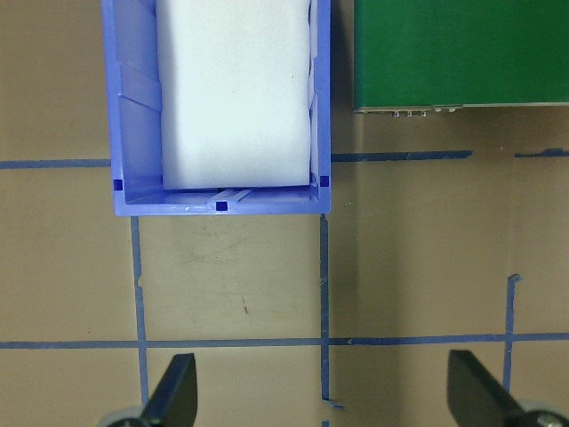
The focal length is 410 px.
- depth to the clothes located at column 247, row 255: Clothes not visible
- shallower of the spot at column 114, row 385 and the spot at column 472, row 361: The spot at column 472, row 361
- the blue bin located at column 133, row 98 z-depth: 39.9 centimetres
